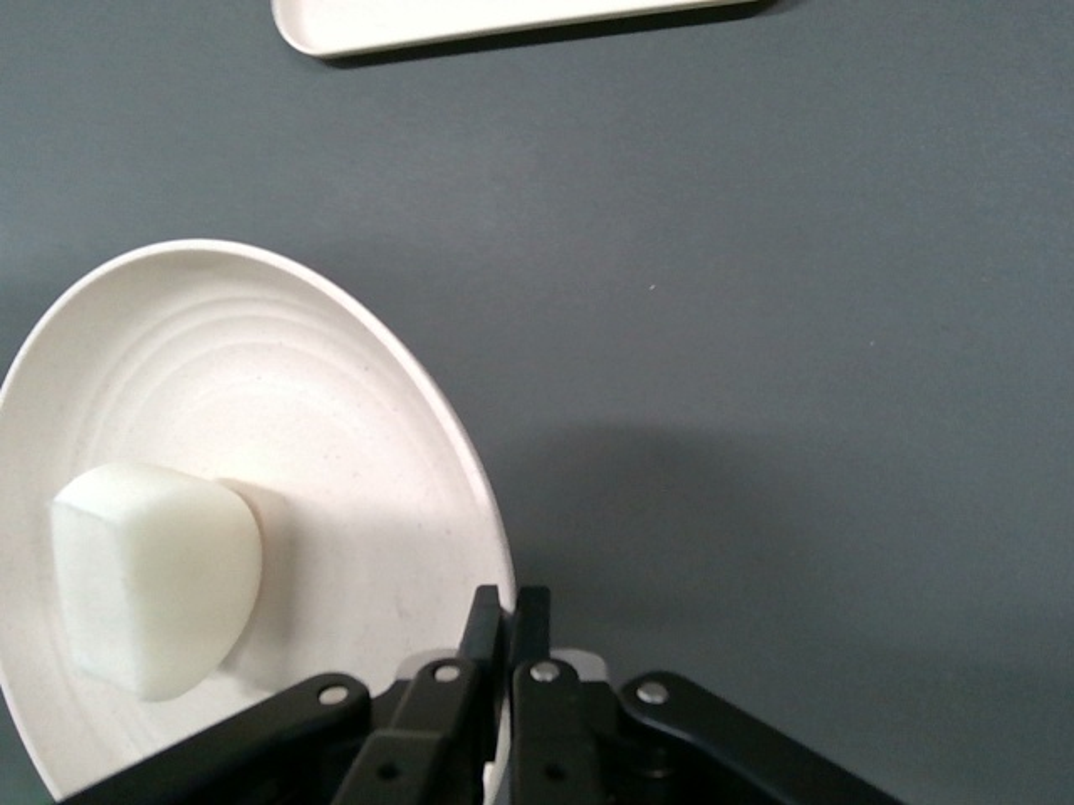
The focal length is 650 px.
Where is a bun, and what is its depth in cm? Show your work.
Pixel: (151, 577)
Edges: (156, 465), (156, 701)
Span in the image = 701 - 465 = 236 px
True span ≈ 6.6 cm
Distance = focal length * true span / span in the image = 650 * 6.6 / 236 = 18.2 cm
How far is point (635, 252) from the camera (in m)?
0.336
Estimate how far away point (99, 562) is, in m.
0.172
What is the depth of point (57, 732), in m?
0.211
